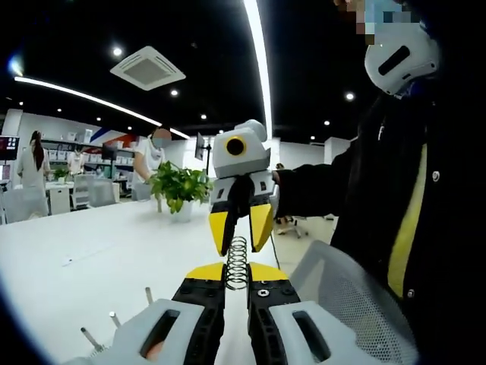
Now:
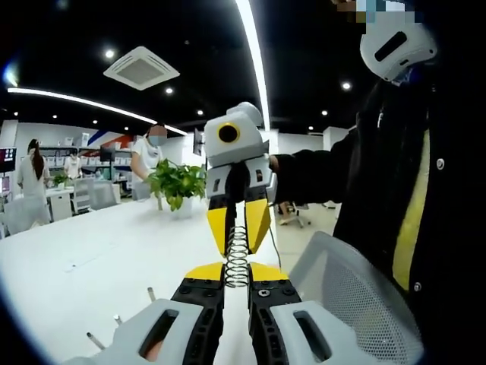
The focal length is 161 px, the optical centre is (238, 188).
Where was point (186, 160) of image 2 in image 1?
[188, 163]
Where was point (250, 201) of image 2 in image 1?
[255, 205]
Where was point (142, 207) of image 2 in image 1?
[141, 208]
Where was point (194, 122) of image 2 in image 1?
[197, 126]
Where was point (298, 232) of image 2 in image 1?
[295, 242]
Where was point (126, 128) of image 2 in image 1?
[129, 128]
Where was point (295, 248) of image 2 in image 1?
[291, 257]
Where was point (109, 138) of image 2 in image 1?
[112, 136]
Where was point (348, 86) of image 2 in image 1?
[351, 96]
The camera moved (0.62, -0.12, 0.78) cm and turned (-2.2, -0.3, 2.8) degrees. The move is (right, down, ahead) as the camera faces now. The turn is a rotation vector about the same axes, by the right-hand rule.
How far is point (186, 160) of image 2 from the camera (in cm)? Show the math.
In image 1: (188, 163)
Lens distortion: small
Without the rotation = (188, 163) rotated by (2.2, 0.3, -2.8) degrees = (187, 159)
Disparity in x = 187 - 186 = 1 px, too small to triangulate
Estimated depth ≈ 524.7 cm
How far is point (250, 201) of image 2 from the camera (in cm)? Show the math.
In image 1: (255, 205)
Lens distortion: small
Without the rotation = (255, 205) rotated by (2.2, 0.3, -2.8) degrees = (256, 198)
Disparity in x = 256 - 250 = 6 px, too small to triangulate
Estimated depth ≈ 14.9 cm
